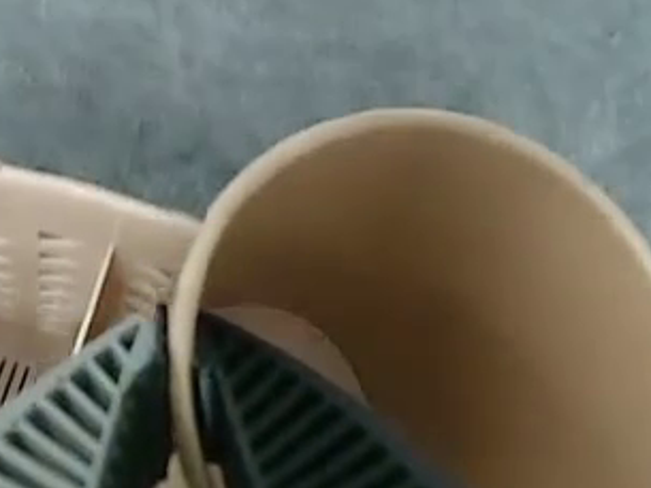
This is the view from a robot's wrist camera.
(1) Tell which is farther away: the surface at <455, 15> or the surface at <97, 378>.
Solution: surface at <455, 15>
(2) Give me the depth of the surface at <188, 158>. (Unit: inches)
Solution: 15.1
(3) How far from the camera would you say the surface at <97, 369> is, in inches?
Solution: 4.5
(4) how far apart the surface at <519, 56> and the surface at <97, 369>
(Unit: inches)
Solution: 13.5
